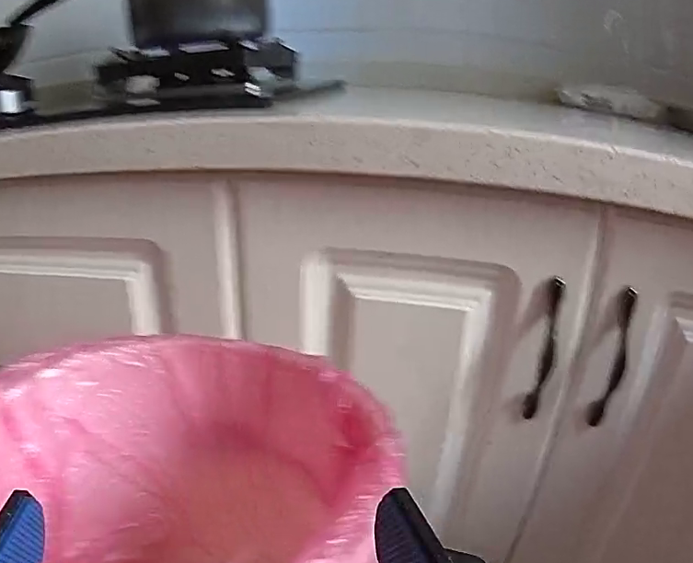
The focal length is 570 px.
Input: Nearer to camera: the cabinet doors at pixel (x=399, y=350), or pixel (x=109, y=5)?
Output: cabinet doors at pixel (x=399, y=350)
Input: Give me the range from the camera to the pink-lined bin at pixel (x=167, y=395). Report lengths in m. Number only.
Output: 0.366
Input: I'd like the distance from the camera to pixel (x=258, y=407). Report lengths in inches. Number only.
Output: 14.4
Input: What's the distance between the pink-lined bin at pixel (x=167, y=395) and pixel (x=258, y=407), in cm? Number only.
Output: 6.3
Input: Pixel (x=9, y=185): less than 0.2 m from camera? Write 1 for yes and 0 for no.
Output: 0
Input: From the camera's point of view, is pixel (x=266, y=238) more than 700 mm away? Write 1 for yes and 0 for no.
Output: 0
